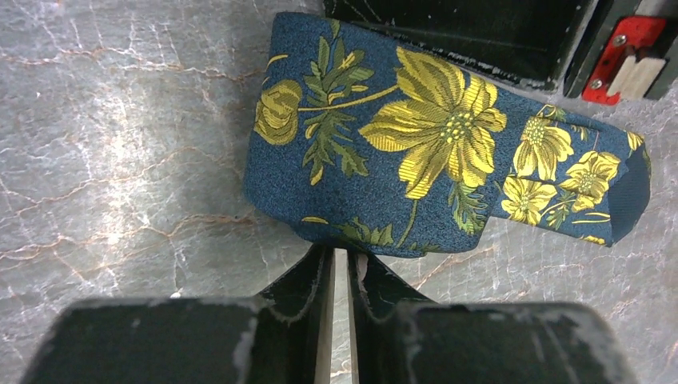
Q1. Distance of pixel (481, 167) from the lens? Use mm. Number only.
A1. 111

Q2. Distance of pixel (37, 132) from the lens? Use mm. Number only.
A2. 108

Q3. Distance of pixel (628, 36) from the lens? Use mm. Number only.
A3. 71

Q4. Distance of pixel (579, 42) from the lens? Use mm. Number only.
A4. 77

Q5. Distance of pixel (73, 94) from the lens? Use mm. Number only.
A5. 109

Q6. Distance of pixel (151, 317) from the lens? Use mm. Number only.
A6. 33

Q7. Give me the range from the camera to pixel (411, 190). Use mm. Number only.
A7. 109

